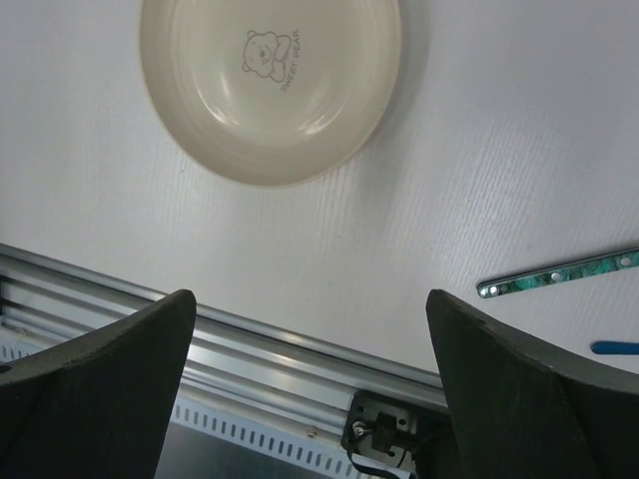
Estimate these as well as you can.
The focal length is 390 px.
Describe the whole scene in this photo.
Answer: A robot gripper's two dark fingers reach in over a white tabletop. A cream-coloured bowl sits near the top, and parts of a green handle and a blue object show at the right. Metal rails run along the edge of the table, with a small black device and cable below.
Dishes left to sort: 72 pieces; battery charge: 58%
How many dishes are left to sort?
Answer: 72 pieces
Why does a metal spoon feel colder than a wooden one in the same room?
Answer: Metal conducts heat away from your hand faster than wood does.
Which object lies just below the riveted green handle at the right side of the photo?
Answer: A thin blue object, only partly in view, lies just below it.
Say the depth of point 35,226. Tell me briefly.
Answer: About 40.4 centimeters.
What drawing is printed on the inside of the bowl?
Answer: A cartoon bear
